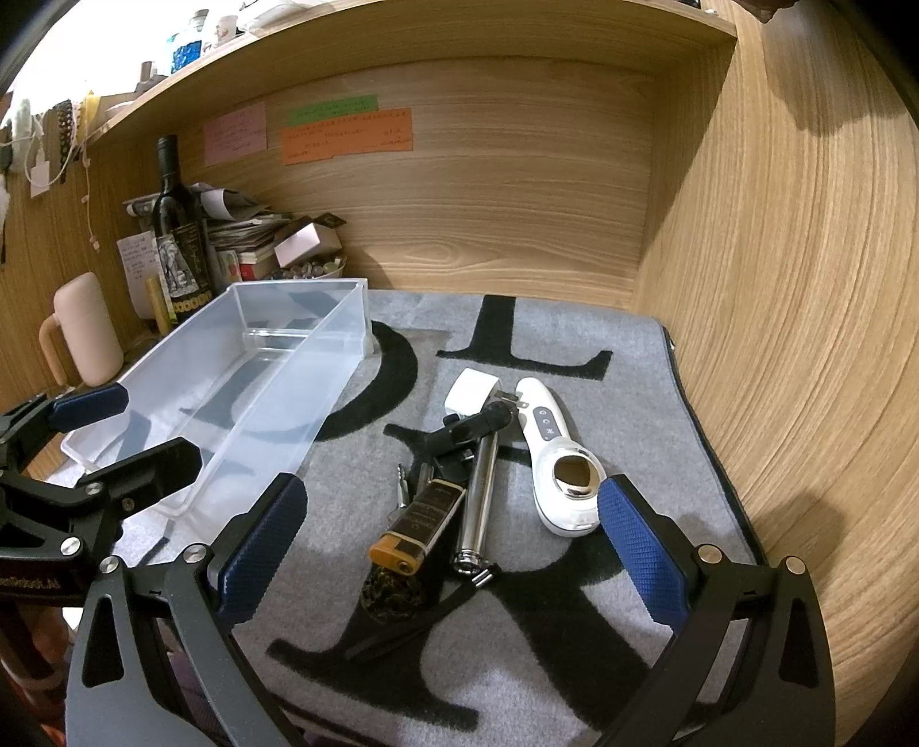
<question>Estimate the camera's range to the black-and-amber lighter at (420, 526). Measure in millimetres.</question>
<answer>Approx. 165mm.</answer>
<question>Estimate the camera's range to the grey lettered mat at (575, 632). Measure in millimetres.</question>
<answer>Approx. 136mm.</answer>
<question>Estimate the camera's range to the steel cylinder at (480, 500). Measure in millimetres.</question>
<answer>Approx. 197mm.</answer>
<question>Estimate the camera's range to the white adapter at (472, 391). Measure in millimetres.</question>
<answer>Approx. 252mm.</answer>
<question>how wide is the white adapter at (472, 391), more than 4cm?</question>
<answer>Nope.</answer>
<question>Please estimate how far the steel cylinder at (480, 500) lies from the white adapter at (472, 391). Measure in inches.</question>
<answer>Approx. 3.3in.</answer>
